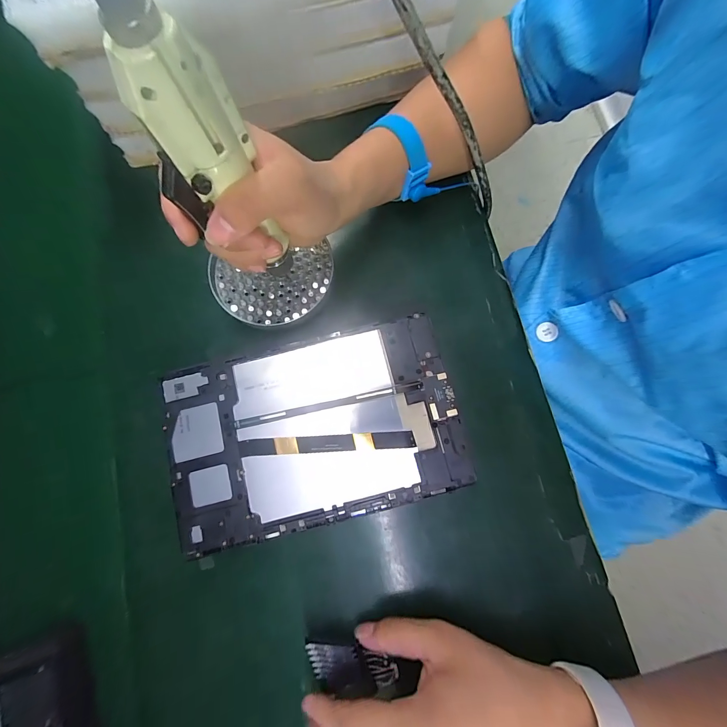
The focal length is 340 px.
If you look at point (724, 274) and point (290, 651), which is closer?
point (724, 274)

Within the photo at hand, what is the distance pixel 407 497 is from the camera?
0.899ft

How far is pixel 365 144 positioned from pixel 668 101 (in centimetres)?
18.8

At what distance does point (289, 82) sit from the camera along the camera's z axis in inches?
12.89

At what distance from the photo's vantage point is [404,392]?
0.943 ft

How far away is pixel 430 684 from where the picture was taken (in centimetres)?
22.4

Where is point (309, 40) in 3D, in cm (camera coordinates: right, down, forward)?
(-4.7, -28.2, 30.0)

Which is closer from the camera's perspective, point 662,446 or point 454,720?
point 454,720

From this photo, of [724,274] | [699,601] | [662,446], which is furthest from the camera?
[699,601]

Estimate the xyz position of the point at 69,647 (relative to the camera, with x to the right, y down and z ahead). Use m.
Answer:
(-0.235, 0.226, 0.274)

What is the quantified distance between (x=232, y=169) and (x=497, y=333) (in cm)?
25.6

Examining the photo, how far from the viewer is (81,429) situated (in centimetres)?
32.5

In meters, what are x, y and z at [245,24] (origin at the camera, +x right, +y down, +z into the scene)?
(-0.095, -0.273, 0.277)

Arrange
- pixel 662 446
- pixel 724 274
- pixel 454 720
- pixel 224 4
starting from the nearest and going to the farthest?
pixel 724 274, pixel 454 720, pixel 224 4, pixel 662 446

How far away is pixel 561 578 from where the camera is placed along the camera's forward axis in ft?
0.94

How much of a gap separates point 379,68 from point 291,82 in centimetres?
8.6

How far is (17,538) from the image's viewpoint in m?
0.31

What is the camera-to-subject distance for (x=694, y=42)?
171mm

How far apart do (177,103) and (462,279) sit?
268 millimetres

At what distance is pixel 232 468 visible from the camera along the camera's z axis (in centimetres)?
28.2

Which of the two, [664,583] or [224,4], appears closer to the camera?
[224,4]

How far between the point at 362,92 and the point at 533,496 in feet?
1.40

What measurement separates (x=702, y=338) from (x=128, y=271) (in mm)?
466
